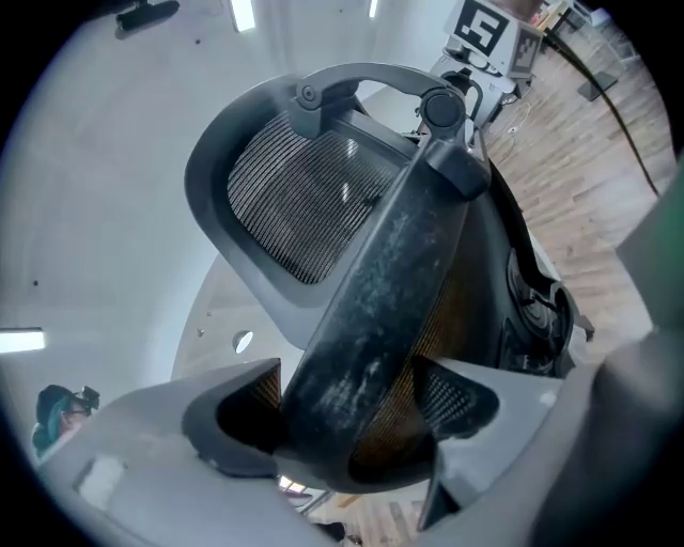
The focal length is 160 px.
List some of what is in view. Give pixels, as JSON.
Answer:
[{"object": "office chair", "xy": [363, 290]}]

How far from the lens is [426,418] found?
76 millimetres
